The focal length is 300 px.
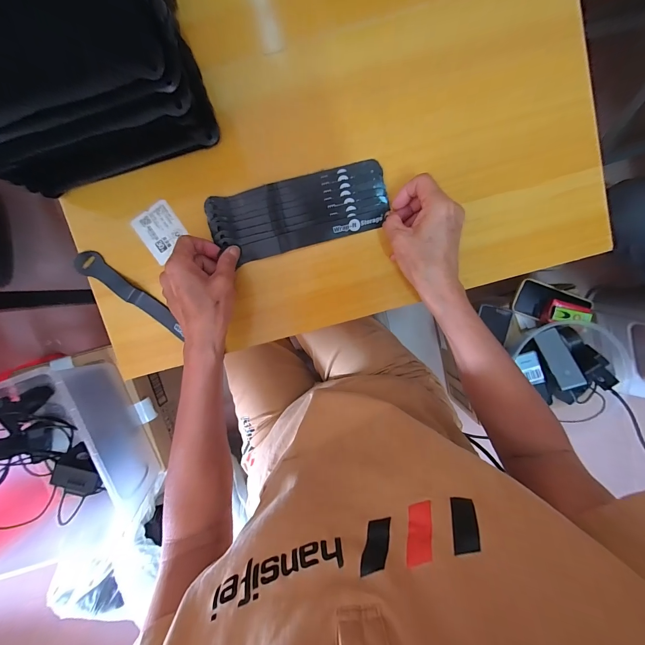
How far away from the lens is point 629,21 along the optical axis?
79.3 centimetres

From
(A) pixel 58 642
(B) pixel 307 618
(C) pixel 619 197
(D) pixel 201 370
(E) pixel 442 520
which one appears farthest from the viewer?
(A) pixel 58 642

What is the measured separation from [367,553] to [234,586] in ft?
0.309

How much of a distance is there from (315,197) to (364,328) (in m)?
0.192

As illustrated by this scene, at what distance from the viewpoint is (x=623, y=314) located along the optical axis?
79.7 centimetres

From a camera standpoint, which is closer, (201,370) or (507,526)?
(507,526)

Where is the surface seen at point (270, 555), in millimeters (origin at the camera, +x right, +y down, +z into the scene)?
(-36, 162, 208)

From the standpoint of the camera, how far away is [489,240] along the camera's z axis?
338mm

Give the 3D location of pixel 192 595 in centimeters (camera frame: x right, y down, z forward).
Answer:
(-9.3, 19.5, 21.4)

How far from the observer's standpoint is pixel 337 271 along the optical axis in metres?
0.349

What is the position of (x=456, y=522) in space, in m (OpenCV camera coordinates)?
(0.085, 0.127, 0.190)

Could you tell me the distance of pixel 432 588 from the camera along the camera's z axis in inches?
6.35

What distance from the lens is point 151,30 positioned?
208 mm

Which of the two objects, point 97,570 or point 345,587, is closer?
point 345,587

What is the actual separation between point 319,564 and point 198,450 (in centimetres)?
15.7

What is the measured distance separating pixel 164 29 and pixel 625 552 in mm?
462

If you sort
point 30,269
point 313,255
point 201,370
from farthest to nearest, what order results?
1. point 30,269
2. point 313,255
3. point 201,370

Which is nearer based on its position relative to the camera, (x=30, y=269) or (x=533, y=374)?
(x=533, y=374)

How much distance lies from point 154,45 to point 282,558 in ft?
1.204

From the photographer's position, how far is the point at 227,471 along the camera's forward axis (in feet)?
1.031

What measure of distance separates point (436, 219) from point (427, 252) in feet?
0.097

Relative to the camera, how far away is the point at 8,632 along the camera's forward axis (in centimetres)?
127.1

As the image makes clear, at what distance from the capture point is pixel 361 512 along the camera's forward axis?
0.215 metres
